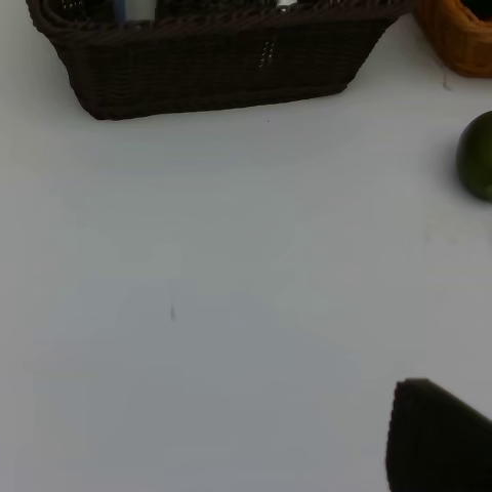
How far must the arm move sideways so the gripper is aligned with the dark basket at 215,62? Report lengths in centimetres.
right 3.5
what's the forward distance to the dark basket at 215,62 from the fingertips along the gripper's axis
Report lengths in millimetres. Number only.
406
